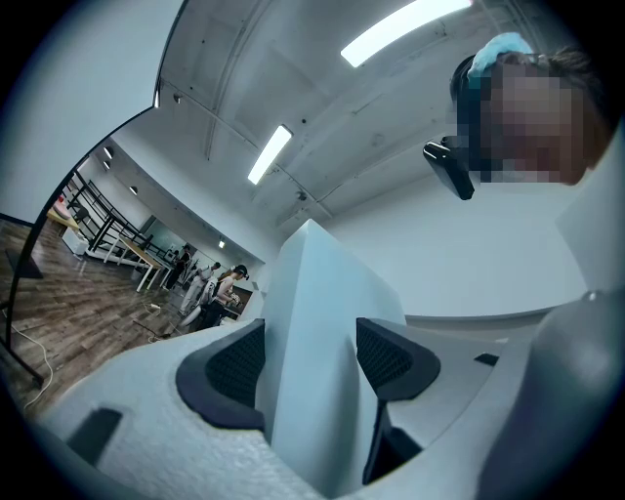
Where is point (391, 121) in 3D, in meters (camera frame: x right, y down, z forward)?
(0.941, -1.490, 1.314)

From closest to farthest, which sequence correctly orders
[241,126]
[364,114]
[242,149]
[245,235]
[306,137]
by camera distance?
[364,114] → [306,137] → [241,126] → [242,149] → [245,235]

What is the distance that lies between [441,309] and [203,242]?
618.0 centimetres

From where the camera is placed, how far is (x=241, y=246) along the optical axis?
10.381ft

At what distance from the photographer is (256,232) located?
3.44 meters

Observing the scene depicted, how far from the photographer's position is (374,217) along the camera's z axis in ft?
5.94

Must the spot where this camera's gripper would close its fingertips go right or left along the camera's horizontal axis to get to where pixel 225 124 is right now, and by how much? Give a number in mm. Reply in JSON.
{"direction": "left", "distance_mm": 1305}

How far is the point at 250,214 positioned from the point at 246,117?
6.895 feet

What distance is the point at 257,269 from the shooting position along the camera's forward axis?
3716mm

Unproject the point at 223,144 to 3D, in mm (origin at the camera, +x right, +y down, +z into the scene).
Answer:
(-1860, -2183, 2484)

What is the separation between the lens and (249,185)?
3295 mm

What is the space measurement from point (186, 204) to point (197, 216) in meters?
0.36

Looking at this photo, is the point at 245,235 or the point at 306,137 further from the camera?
the point at 245,235

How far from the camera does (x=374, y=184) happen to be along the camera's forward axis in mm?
1889

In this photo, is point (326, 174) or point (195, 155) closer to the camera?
point (326, 174)

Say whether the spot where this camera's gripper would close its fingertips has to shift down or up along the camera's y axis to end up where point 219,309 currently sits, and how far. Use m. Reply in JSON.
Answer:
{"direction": "down", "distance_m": 0.839}

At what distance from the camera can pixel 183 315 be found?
2717mm

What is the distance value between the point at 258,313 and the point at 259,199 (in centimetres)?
255.6

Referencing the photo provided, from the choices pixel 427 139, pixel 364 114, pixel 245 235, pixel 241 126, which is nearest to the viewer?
pixel 427 139

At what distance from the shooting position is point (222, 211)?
3.02 meters

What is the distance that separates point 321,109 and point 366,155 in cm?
87.3

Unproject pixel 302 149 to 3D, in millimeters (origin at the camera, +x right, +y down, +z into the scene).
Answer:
(-133, -1421, 1932)

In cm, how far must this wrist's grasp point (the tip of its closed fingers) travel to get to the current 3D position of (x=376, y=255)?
148.0

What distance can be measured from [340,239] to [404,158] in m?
1.34

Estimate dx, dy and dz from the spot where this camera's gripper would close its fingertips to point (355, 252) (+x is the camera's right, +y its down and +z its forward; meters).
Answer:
(0.511, 0.006, 1.578)

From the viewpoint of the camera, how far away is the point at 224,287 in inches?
79.73

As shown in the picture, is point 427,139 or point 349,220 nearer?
point 427,139
